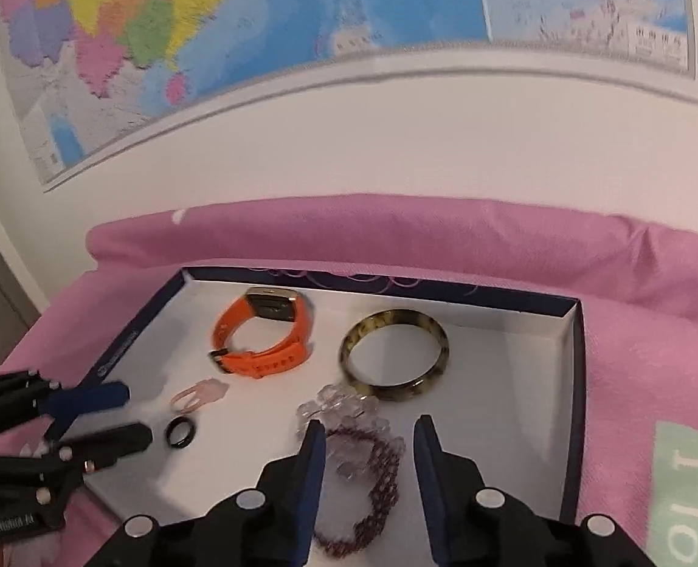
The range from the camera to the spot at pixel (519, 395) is 17 cm.
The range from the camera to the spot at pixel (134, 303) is 33 cm.
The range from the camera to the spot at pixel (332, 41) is 22 cm.
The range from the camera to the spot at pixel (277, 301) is 24 cm.
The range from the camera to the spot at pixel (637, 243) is 19 cm.
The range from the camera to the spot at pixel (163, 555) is 6 cm.
